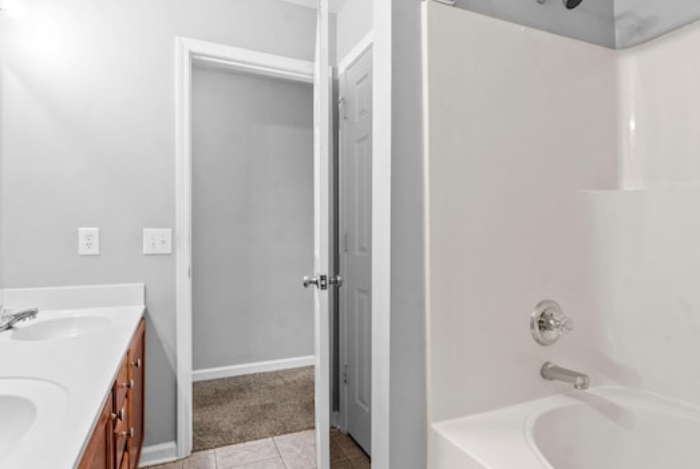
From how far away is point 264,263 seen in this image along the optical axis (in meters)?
3.30

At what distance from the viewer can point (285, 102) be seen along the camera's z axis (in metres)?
3.32

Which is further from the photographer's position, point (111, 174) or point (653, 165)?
point (111, 174)

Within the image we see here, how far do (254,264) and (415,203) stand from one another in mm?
2321

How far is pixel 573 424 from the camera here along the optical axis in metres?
1.22

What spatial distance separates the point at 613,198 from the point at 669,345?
531 millimetres

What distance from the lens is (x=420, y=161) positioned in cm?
121

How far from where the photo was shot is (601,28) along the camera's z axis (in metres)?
1.55

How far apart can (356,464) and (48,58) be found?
2429 mm

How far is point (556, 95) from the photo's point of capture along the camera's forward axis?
4.55 ft

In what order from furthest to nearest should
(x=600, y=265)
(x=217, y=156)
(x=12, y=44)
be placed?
(x=217, y=156), (x=12, y=44), (x=600, y=265)

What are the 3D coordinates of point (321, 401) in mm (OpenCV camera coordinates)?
(-113, 672, 1551)

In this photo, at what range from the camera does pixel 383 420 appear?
1.17 m

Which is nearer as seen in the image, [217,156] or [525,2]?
[525,2]

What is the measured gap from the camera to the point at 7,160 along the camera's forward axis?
1752mm

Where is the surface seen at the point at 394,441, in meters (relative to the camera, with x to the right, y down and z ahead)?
(0.13, 0.62, 1.16)

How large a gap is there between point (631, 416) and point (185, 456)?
196 centimetres

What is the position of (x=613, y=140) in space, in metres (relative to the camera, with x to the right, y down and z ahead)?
(1.00, -0.36, 1.50)

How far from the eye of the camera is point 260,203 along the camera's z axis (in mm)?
3282

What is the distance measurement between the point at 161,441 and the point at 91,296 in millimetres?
810

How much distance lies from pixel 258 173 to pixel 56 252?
167 centimetres

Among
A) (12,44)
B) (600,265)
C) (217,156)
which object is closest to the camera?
(600,265)

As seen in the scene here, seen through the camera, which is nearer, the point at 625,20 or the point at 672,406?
the point at 672,406
